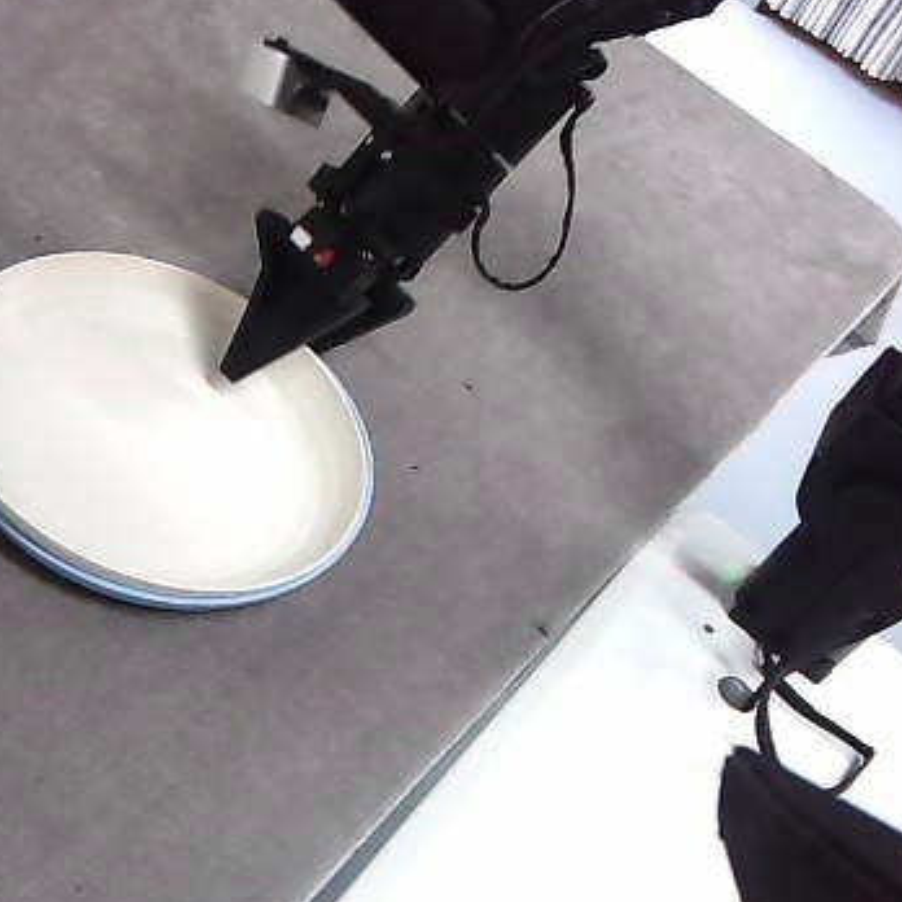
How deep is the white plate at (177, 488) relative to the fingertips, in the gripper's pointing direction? 404 millimeters
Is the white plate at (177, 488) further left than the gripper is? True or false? True
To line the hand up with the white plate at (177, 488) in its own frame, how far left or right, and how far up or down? 54 millimeters left, then 111 millimeters down
